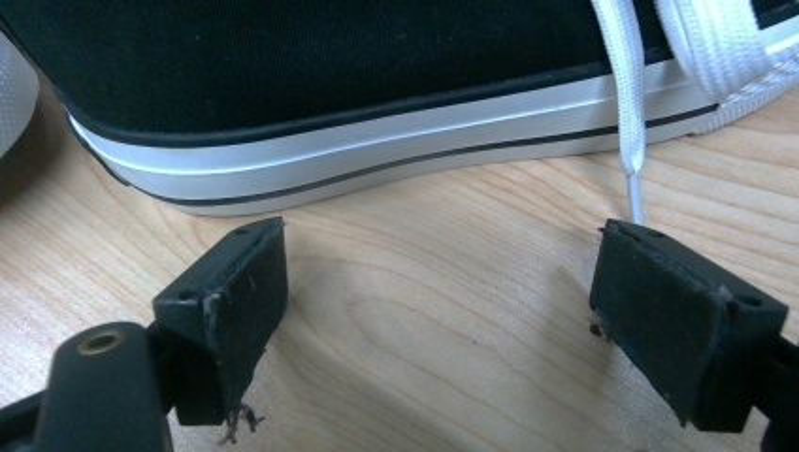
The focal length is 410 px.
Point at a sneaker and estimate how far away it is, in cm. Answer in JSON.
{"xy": [253, 106], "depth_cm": 10.8}
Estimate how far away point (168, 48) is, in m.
0.094
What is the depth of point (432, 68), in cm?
10.7
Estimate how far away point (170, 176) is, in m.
0.120
